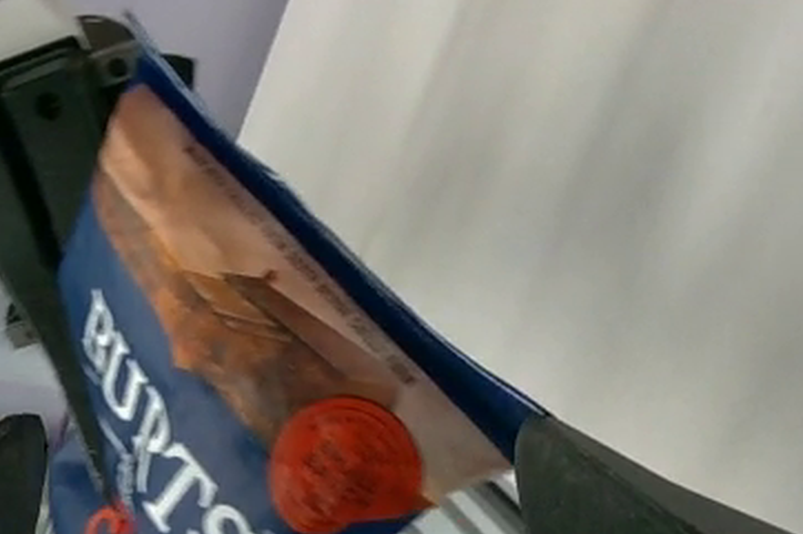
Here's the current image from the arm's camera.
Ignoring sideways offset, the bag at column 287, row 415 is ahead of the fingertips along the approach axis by 1.4cm.
